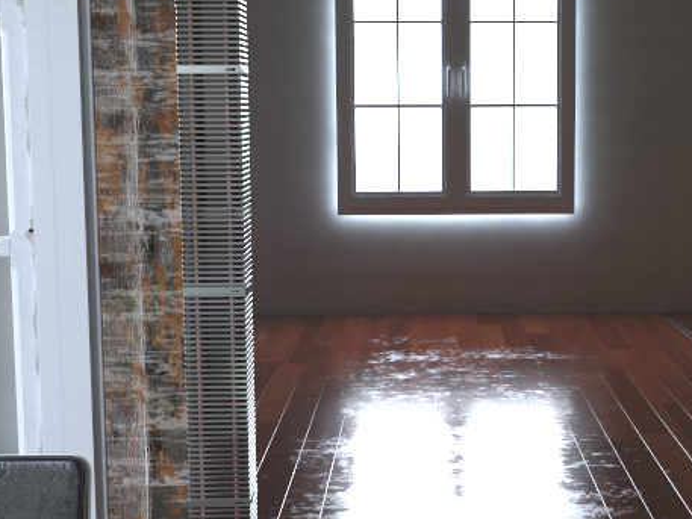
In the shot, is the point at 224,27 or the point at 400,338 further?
the point at 400,338

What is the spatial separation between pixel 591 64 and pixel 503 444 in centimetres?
399

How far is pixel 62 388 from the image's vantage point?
99.5 inches

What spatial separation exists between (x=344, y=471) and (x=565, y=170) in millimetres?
4113

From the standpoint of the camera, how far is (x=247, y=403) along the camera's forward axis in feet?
8.13

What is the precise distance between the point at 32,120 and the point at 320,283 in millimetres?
6682

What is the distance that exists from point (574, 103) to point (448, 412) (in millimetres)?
3287

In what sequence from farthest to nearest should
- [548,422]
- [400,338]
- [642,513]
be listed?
[400,338] > [548,422] > [642,513]

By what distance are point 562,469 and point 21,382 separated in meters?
3.06

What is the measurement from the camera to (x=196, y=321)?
97.4 inches

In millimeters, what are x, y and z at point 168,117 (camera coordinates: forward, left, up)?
(2460, 317, 257)

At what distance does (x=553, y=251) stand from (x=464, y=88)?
4.17 ft

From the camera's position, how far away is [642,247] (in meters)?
8.97

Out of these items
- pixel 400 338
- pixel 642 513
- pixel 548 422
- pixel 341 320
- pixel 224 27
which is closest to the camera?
pixel 224 27

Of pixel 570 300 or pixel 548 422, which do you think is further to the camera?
pixel 570 300

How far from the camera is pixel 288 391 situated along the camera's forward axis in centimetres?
672

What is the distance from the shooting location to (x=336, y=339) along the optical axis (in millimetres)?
8157

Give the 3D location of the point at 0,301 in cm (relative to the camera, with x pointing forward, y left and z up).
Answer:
(289, 72, -9)

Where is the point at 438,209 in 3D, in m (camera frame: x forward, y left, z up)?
(8.91, -0.62, 0.33)

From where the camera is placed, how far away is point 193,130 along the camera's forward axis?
243cm

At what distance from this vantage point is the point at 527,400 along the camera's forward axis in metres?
6.40

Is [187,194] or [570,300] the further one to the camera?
[570,300]

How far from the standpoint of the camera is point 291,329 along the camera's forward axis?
8.57 metres
